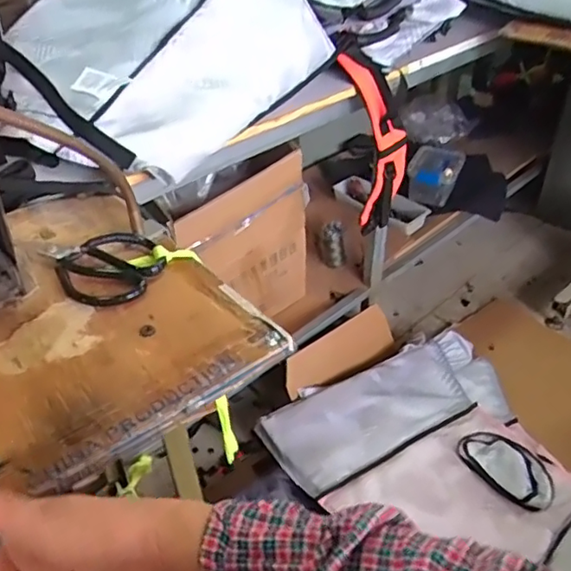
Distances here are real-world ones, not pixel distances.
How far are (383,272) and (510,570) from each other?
1.273m

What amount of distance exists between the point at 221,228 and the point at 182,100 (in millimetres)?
348

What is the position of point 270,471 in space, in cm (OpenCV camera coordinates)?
(-3.2, 39.5, 124.1)

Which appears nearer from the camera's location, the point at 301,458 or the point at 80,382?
the point at 80,382

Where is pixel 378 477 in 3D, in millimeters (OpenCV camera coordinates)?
(185, 381, 1157)

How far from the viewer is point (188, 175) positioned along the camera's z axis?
2.762ft

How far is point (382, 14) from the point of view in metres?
1.161

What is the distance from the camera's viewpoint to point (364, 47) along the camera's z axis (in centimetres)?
116.5

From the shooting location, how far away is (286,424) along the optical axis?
125.4 cm

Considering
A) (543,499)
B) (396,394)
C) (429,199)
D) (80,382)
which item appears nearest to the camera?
(80,382)

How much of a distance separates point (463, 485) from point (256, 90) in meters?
0.860

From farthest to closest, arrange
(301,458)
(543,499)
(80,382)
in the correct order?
(301,458), (543,499), (80,382)

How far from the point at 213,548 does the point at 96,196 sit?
50.6 cm

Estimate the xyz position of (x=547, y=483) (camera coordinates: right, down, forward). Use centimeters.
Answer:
(51.9, 39.2, 115.6)

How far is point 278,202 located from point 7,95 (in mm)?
560

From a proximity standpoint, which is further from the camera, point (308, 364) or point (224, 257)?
point (308, 364)

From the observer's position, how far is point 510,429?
1.278 metres

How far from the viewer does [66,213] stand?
69.2cm

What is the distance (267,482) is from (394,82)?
0.822 m

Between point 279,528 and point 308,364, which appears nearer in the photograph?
point 279,528

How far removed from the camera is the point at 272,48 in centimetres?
97.5

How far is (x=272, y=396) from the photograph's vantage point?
140.1cm

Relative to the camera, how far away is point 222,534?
1.140 feet
